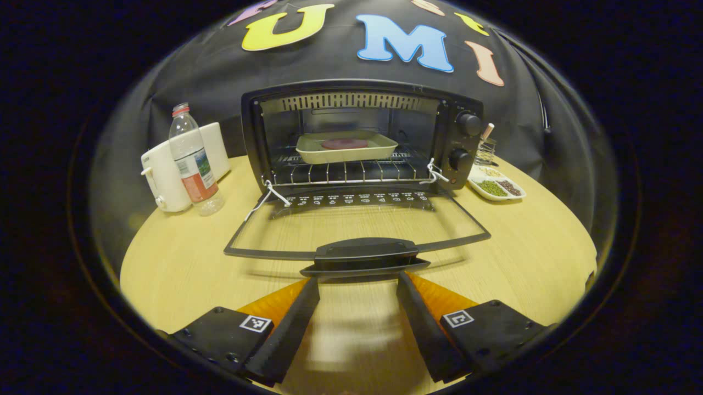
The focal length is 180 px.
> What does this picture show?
A two-jawed gripper is in front of a black toaster oven with its door open and a pale tray inside, on a wooden table with a plastic bottle and other items.
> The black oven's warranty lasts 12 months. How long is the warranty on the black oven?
The black oven's warranty lasts 12 months.
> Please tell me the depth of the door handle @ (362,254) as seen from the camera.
approx. 13.9 centimeters
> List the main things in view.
Toaster oven, tray, plastic bottle, white appliance, divided dish, colourful letters, gripper
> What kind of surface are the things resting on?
A light wooden table
